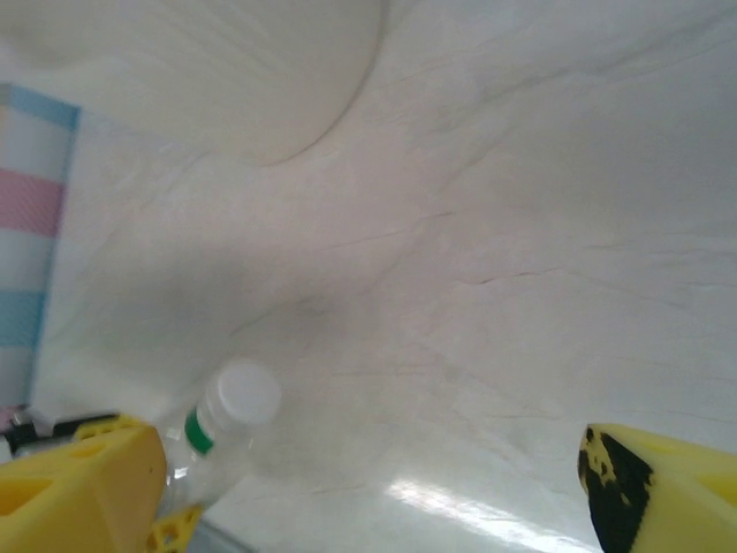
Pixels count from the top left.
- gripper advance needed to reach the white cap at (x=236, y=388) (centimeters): 12.7
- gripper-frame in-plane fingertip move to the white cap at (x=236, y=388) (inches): 2.8 left; 3.6 down
